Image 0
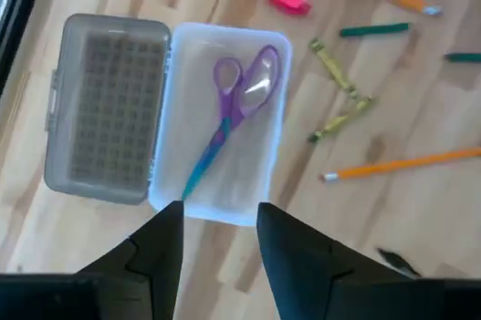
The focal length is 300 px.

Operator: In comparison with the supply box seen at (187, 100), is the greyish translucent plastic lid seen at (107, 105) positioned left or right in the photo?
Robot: left
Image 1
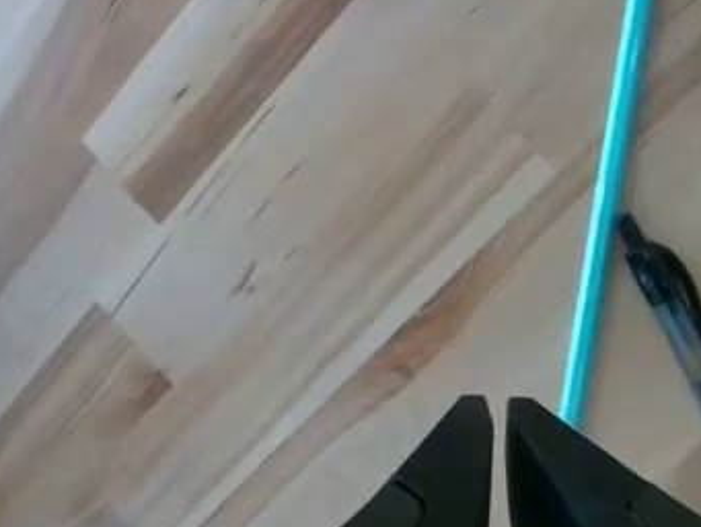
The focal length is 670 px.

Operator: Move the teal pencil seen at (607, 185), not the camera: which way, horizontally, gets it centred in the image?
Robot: left
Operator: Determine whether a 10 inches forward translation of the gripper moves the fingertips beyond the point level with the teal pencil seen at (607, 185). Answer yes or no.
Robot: yes
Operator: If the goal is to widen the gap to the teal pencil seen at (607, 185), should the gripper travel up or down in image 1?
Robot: down
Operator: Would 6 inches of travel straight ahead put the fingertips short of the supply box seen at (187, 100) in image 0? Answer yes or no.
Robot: yes
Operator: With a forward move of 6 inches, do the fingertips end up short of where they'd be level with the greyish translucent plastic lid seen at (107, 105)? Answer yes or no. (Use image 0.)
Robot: yes
